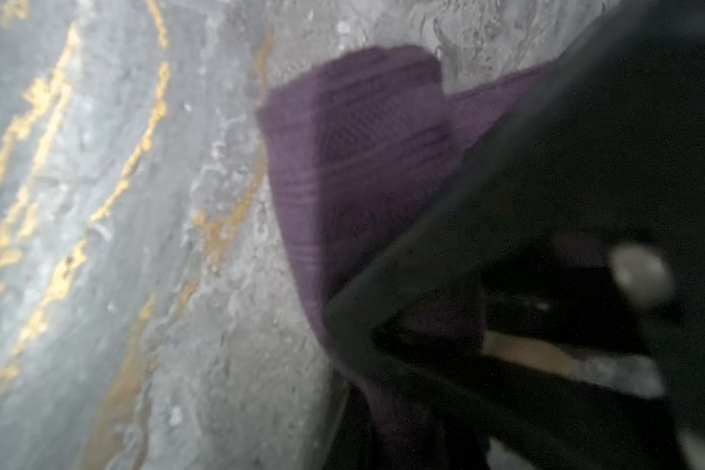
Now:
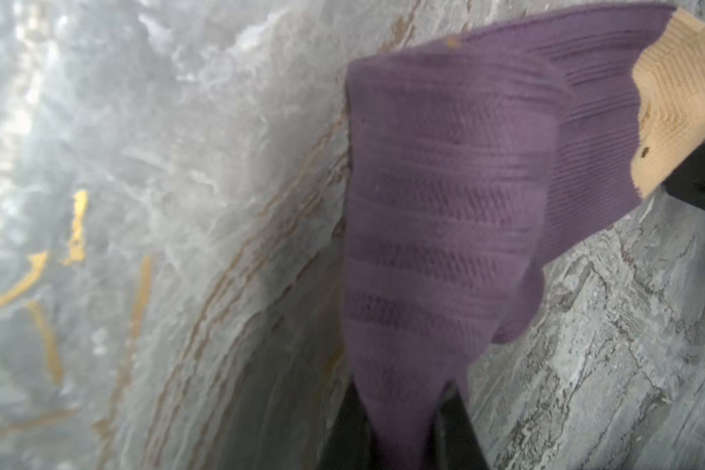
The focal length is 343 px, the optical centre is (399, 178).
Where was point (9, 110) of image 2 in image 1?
out of view
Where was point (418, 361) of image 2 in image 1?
moved
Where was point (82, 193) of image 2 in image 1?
out of view
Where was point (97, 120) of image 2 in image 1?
out of view
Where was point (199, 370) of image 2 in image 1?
out of view
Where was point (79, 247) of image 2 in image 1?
out of view
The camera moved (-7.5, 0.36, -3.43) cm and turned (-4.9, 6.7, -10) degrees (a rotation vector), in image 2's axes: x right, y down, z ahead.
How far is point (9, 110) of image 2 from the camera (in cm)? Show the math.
In image 1: out of view, so can't triangulate
Depth ≈ 6.1 cm
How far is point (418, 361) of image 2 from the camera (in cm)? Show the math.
In image 1: it moved, so can't triangulate
Depth ≈ 6.6 cm
